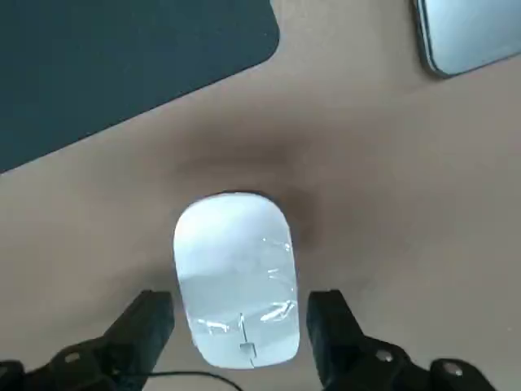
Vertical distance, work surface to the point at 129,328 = 0.064 m
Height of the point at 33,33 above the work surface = 0.000 m
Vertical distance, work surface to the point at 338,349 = 0.074 m
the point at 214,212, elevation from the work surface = 0.017 m
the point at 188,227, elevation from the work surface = 0.016 m
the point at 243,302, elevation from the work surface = 0.020 m
